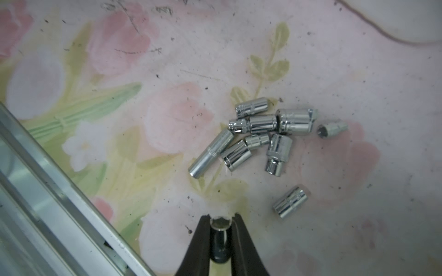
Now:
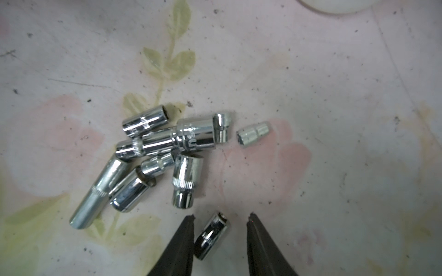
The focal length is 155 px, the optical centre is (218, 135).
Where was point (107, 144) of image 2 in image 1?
[215, 121]
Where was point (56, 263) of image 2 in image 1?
[167, 203]
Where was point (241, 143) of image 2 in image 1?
[324, 135]
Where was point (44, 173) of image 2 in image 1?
[168, 135]
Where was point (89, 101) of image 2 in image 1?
[206, 88]
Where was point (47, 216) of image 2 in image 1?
[165, 167]
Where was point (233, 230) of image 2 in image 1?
[307, 204]
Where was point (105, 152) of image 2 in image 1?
[213, 127]
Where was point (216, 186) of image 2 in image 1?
[295, 167]
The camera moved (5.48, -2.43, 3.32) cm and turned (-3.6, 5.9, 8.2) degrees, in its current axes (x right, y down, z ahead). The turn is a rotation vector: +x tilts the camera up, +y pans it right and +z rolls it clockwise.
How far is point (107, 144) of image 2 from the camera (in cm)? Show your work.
In image 1: (215, 121)
Lens distortion: small
Corrected for the turn = (215, 121) rotated by (3.6, -5.9, -8.2) degrees = (196, 113)
Parallax in x = 196 - 107 = 89 px
Pixels from centre = 196 - 218 = -22 px
Depth = (focal length * move right - pixels from centre * move ahead) / parallax = (155 * 5.48 - (-22) * 3.32) / 89 = (849.4 - (-73.04)) / 89 = 922.44 / 89 = 10.4 cm
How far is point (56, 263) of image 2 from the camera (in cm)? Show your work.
In image 1: (167, 203)
Lens distortion: small, but non-square pixels can throw off triangulation
Depth: about 10.1 cm
